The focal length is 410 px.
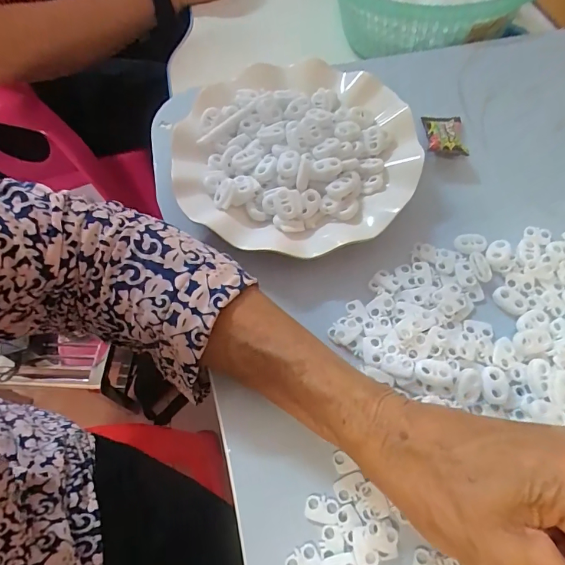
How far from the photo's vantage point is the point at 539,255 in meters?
0.29

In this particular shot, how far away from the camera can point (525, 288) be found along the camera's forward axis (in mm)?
278

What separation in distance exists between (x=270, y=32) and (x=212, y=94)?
38.8 cm

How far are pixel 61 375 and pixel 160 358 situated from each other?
27.25 inches

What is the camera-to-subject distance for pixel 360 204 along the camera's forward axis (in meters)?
0.30

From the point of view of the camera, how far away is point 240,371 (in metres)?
0.22

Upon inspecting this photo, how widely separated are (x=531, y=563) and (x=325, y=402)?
0.311 feet

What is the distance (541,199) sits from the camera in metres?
0.32

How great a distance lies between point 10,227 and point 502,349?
29.0 cm

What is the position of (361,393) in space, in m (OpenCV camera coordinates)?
(0.037, 0.052, 0.195)

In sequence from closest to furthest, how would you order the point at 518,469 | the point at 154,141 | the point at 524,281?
1. the point at 518,469
2. the point at 524,281
3. the point at 154,141

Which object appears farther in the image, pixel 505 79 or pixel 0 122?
pixel 0 122

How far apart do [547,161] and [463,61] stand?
123mm

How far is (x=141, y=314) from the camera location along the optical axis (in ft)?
0.78

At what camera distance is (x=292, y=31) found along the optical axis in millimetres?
675

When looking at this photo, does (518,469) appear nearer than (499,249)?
Yes

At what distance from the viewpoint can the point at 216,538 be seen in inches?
14.59

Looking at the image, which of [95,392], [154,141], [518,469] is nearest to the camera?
[518,469]

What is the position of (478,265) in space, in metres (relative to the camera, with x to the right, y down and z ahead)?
(0.135, -0.012, 0.285)

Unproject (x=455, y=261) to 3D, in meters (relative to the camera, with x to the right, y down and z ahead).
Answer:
(0.120, -0.015, 0.288)

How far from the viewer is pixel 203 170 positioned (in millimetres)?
313

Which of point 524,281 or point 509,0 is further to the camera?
point 509,0

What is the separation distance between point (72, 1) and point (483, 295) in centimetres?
59.8
